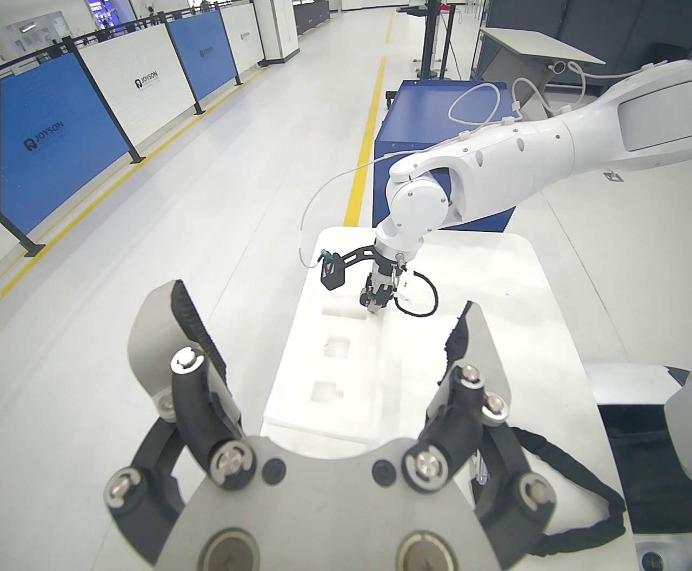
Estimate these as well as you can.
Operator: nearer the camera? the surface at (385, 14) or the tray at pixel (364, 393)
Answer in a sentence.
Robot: When the surface at (385, 14) and the tray at pixel (364, 393) are compared by distance to the camera, the closer is the tray at pixel (364, 393).
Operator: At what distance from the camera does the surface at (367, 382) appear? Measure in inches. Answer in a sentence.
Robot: The surface at (367, 382) appears at a camera distance of 18 in.
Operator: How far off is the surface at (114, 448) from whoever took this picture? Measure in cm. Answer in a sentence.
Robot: Measured from the camera, the surface at (114, 448) is 101 cm away.
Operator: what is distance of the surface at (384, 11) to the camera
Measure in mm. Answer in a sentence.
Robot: The camera sees the surface at (384, 11) at a depth of 6696 mm.
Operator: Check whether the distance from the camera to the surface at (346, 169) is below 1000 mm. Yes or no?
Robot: No.
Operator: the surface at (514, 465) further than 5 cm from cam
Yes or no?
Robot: Yes.
